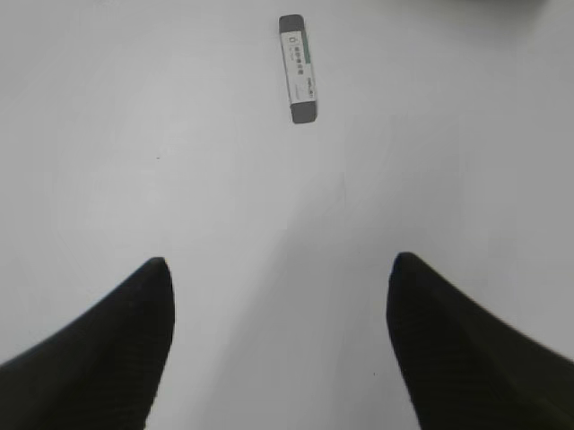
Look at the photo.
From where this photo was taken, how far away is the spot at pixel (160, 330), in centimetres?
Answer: 10.7 centimetres
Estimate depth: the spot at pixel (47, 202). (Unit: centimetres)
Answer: 26.0 centimetres
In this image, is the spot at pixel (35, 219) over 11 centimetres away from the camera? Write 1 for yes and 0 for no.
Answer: 1
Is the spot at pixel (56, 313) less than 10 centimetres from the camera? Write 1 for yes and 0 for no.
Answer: 0
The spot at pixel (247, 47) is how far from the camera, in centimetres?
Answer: 27.9 centimetres
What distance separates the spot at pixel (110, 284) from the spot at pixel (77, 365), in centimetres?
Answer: 20.3 centimetres
